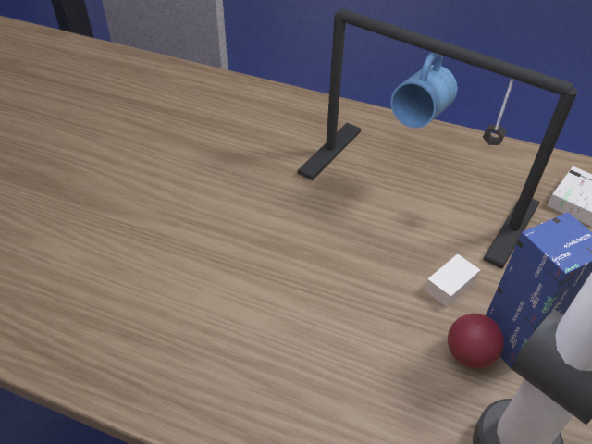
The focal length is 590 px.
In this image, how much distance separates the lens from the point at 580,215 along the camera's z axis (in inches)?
35.76

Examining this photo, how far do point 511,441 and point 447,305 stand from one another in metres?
0.216

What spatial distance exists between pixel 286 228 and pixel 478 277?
29.0cm

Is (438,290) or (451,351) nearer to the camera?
(451,351)

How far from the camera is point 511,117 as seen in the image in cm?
257.1

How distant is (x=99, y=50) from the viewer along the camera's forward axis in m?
1.243

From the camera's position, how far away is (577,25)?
3.155 meters

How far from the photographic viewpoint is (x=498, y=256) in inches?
33.35

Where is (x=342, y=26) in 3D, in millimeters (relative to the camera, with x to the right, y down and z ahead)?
(67, -281, 841)

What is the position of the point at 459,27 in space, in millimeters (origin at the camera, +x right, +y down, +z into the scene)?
(870, -1037, 3122)

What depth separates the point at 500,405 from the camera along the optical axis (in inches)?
26.14

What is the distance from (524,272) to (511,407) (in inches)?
5.77

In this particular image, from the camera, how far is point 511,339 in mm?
711

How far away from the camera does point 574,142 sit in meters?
2.457

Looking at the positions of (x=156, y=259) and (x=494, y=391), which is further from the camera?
(x=156, y=259)

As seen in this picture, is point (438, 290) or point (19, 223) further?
point (19, 223)

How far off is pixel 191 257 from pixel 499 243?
45.3 cm

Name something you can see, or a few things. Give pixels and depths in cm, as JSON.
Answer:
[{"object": "nut", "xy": [490, 138], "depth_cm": 82.6}, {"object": "box", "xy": [540, 279], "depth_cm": 63.0}]
